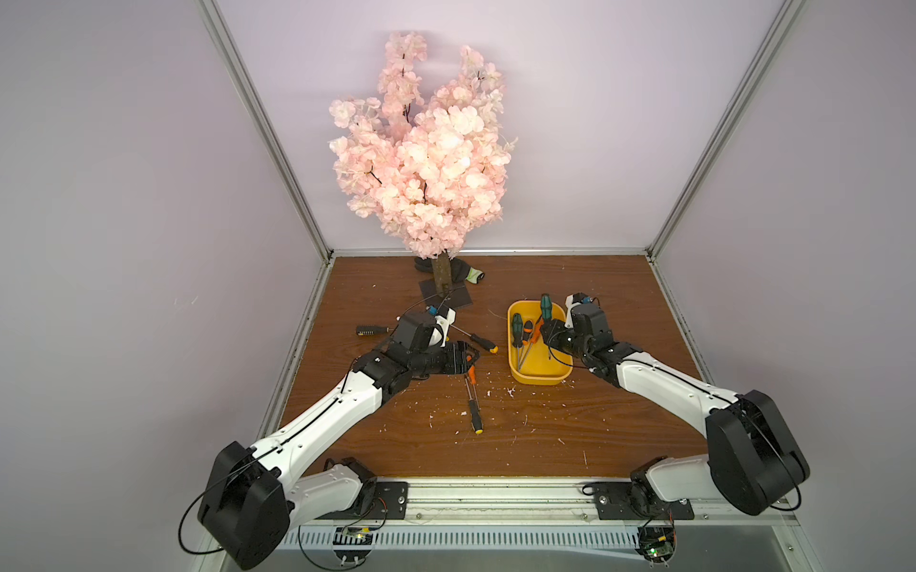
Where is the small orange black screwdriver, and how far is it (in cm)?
(526, 330), 100.2 cm
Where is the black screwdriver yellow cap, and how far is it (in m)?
(494, 349), 0.966 m
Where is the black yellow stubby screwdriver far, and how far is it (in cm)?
(361, 331), 100.4 cm
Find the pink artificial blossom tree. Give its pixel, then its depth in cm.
(431, 170), 62.6 cm
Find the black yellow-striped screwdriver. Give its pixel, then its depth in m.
(478, 425), 0.832 m
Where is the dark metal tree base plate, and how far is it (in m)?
(459, 297), 1.113 m
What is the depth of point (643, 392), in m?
0.578
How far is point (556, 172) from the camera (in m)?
1.099
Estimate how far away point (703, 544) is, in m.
0.705
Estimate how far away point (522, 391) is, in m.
0.904
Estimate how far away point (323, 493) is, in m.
0.550
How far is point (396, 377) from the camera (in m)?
0.576
